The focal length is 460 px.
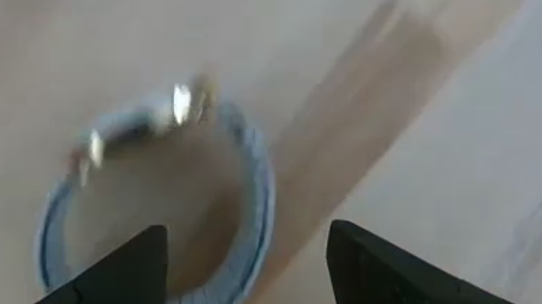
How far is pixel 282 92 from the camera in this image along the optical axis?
0.136 m

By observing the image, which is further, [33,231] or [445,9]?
[445,9]

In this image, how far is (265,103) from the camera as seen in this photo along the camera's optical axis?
13.5 cm

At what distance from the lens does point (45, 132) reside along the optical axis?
0.410 ft

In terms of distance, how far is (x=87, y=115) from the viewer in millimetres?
127

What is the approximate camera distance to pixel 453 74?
14.5cm

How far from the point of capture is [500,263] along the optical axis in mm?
141

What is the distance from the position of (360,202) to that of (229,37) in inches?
2.42

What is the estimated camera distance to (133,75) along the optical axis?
131mm

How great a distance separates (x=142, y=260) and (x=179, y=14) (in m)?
0.081

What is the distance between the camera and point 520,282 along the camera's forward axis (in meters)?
0.141

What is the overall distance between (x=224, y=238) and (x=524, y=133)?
9.4cm

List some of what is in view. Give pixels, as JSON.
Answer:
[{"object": "small silvery-blue band ring", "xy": [157, 219]}]

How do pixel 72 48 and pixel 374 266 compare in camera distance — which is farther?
pixel 72 48

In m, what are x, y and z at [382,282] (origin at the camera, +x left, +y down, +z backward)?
(-0.019, 0.023, -0.082)

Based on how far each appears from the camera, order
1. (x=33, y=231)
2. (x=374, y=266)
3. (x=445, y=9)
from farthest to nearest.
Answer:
(x=445, y=9)
(x=33, y=231)
(x=374, y=266)

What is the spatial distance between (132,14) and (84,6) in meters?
0.015

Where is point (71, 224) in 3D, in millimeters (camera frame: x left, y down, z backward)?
(57, 21, -124)
